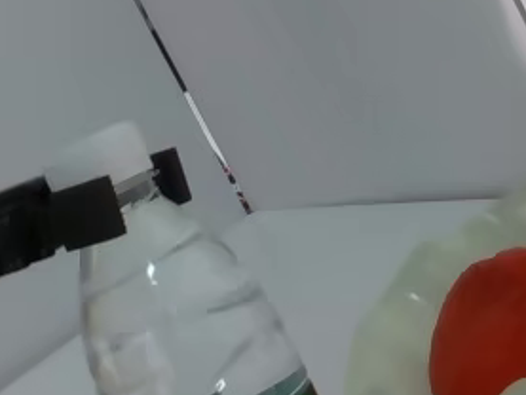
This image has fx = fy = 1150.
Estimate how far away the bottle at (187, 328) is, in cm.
41.4
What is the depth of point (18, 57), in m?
0.945
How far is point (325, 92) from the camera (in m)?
0.850
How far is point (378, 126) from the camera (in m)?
0.821
